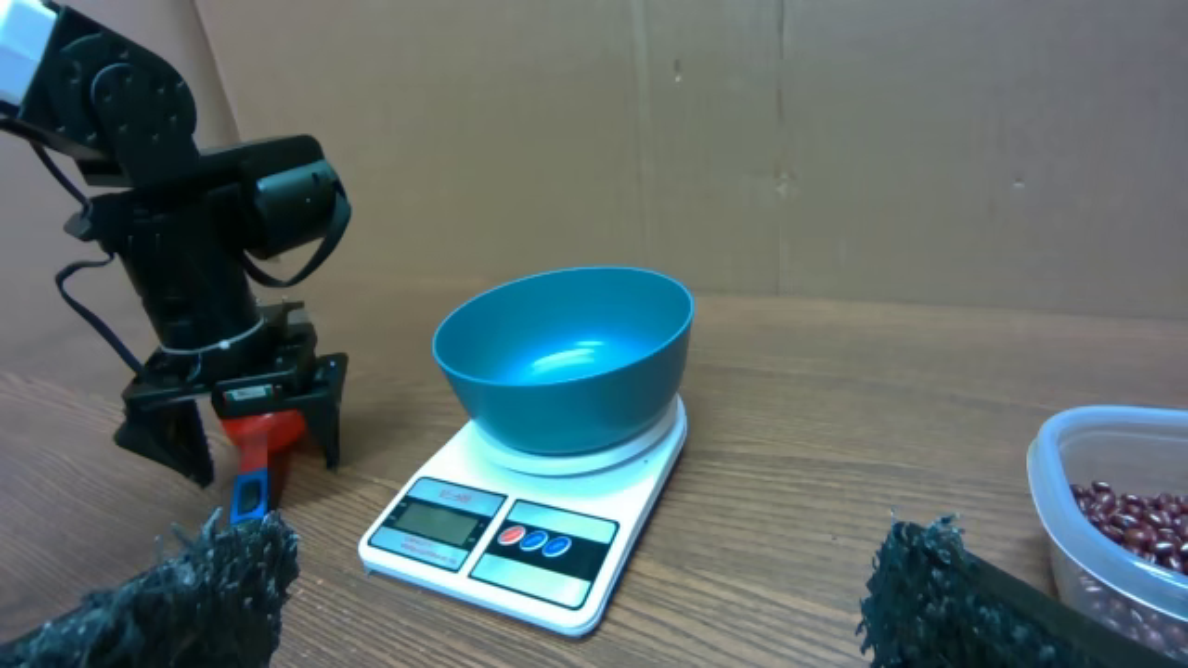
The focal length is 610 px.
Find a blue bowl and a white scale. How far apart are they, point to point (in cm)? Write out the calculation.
Blue bowl: at (563, 346), depth ≈ 46.7 cm
White scale: at (509, 527), depth ≈ 34.1 cm
Offset in the image plane ≈ 10.3 cm
Depth offset = 46.7 − 34.1 = 12.6 cm
Total distance = √(offset in the image plane² + depth offset²) = √(10.3² + 12.6²) = 16.3 cm
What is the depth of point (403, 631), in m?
0.310
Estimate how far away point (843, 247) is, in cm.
58.3
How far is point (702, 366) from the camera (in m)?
0.513
